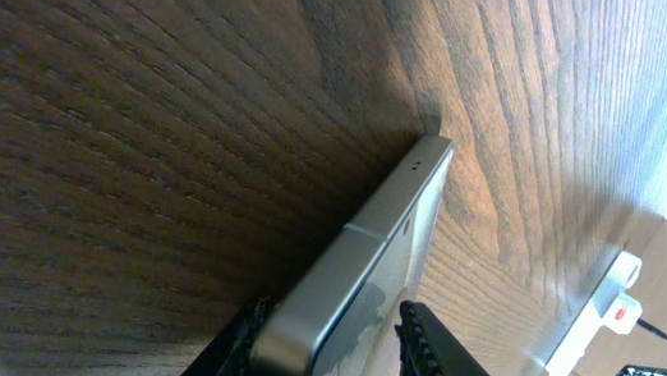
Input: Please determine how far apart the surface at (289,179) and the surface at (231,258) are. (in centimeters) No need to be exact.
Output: 2cm.
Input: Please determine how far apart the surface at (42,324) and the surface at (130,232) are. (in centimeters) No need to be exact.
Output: 2cm.
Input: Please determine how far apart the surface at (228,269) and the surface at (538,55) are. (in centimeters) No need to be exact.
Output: 12cm.
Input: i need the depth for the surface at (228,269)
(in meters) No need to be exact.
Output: 0.09m.
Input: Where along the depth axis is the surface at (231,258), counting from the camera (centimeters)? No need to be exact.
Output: 9cm.
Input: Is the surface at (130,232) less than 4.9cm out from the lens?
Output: No.
